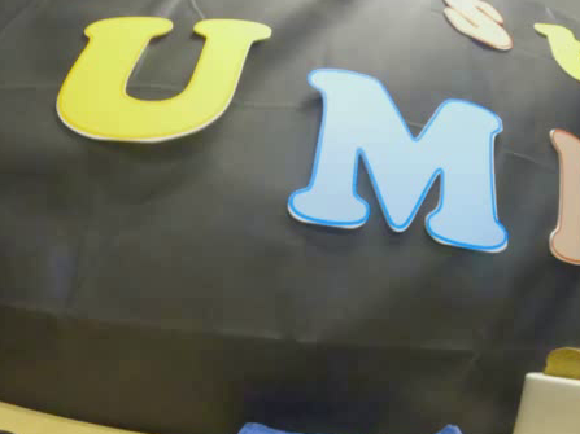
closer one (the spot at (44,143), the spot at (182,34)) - The spot at (44,143)
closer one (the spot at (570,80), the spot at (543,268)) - The spot at (543,268)
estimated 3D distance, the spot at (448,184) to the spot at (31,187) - 66.9 cm
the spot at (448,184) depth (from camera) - 65.2 cm
